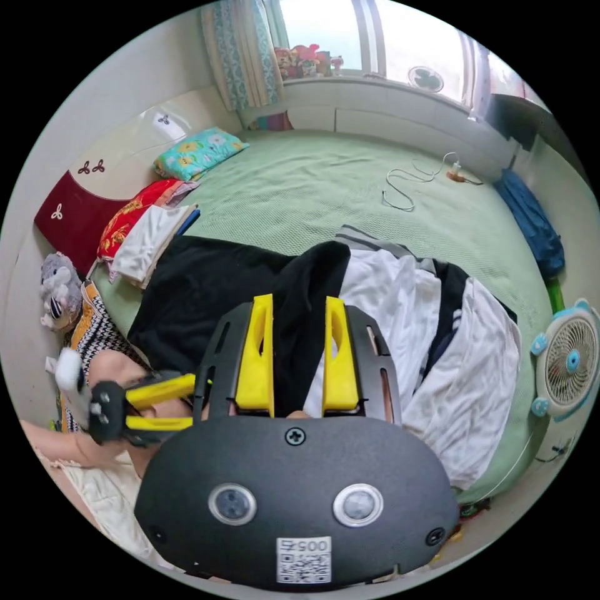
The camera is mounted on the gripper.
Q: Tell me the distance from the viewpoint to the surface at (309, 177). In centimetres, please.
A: 54.3 centimetres
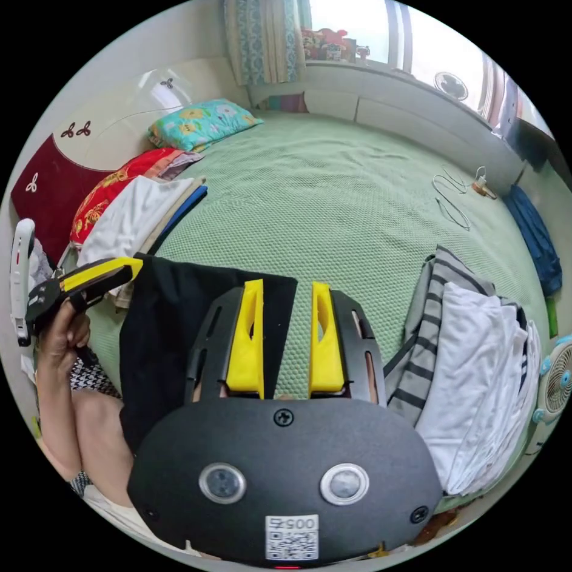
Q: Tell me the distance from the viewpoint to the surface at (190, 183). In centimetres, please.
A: 30.8 centimetres
